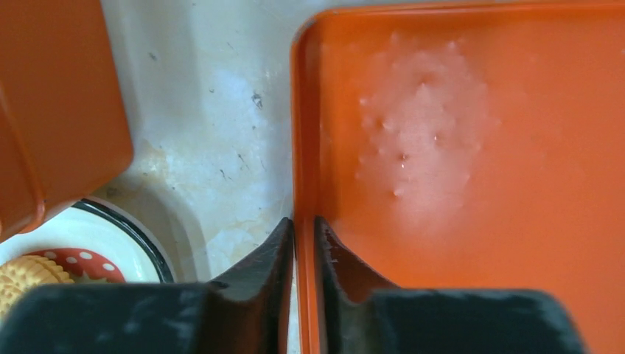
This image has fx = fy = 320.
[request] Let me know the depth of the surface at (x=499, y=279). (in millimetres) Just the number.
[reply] 157
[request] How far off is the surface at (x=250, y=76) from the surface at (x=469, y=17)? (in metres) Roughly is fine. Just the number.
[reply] 0.09
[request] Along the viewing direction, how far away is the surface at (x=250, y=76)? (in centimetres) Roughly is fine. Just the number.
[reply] 13
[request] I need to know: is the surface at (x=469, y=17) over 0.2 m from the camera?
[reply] No.
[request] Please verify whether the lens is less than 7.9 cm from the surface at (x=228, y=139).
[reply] No.
